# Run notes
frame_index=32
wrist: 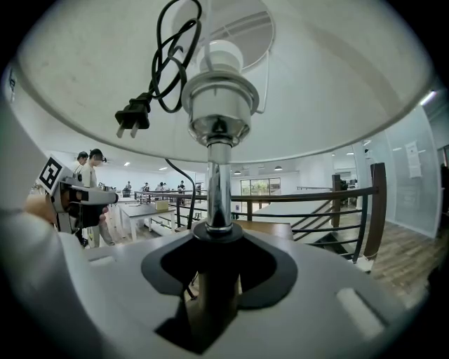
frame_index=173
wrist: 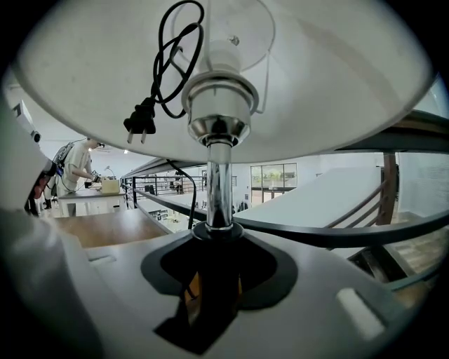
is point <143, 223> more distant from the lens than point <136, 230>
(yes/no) yes
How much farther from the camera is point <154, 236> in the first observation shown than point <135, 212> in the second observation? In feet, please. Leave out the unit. 4.9
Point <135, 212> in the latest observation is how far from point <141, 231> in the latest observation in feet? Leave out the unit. 0.9
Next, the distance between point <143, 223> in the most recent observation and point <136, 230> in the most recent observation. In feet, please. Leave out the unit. 0.2
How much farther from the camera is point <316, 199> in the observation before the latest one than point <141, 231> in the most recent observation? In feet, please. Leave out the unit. 2.0
